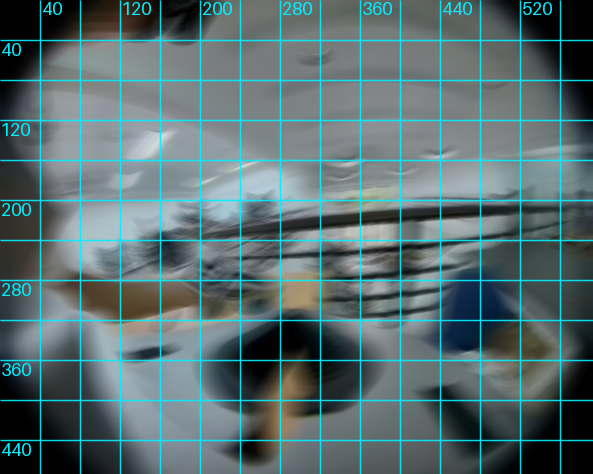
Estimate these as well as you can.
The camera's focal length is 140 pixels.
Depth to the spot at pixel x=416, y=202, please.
19.0 ft.
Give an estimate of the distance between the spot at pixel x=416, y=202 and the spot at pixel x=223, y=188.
31.4 ft.
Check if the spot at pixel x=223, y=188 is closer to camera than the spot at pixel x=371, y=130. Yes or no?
No.
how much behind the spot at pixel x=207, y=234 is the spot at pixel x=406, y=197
16.0 ft.
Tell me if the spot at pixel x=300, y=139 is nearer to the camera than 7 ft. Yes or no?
No.
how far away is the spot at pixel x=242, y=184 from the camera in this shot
19.0 ft.
